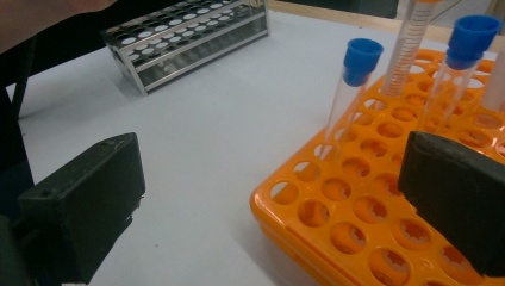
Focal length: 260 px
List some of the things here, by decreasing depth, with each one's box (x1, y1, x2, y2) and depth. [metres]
- metal test tube rack: [101, 0, 269, 95], 0.368 m
- clear graduated centrifuge tube: [380, 0, 439, 97], 0.175 m
- clear graduated centrifuge tube: [319, 38, 384, 160], 0.119 m
- clear graduated centrifuge tube: [418, 15, 501, 133], 0.109 m

